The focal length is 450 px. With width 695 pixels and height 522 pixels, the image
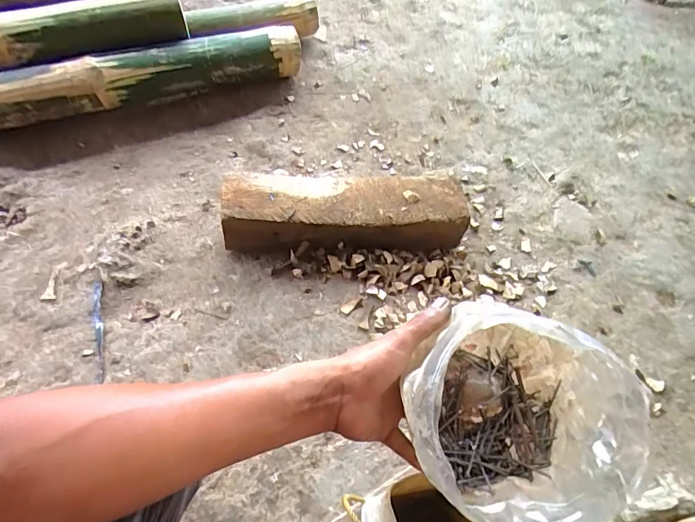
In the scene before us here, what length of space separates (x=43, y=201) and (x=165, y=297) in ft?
1.21

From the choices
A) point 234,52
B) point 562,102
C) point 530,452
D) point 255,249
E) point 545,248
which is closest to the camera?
point 530,452

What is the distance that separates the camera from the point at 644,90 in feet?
4.20

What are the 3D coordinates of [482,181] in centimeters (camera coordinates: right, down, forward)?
(30.2, -17.8, 101.4)

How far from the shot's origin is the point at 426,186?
0.84 m

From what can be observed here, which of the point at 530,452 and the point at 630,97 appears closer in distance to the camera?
the point at 530,452

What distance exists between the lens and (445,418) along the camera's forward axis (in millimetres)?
403

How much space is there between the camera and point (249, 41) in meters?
1.10

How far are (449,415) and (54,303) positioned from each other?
68.8 cm

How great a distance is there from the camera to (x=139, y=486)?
0.28 meters

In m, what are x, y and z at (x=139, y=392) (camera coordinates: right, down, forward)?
(-0.147, 0.093, 0.315)

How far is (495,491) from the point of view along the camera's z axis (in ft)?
1.24

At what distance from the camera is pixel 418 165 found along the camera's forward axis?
102.6 cm

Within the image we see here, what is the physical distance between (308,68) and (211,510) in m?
1.04

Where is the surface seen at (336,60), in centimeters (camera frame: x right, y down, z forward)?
(-3.0, -55.1, 124.6)

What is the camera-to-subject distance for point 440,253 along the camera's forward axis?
87.9cm

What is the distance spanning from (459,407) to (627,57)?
143.2cm

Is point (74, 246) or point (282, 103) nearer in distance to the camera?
point (74, 246)

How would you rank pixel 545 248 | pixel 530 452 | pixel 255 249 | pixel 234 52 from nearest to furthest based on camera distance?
pixel 530 452, pixel 255 249, pixel 545 248, pixel 234 52

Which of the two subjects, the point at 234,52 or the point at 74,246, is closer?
the point at 74,246

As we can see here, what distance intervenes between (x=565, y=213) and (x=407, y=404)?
0.79 metres

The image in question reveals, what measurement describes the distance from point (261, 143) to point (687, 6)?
6.273 feet

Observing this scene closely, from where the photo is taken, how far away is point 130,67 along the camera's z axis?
0.99 meters
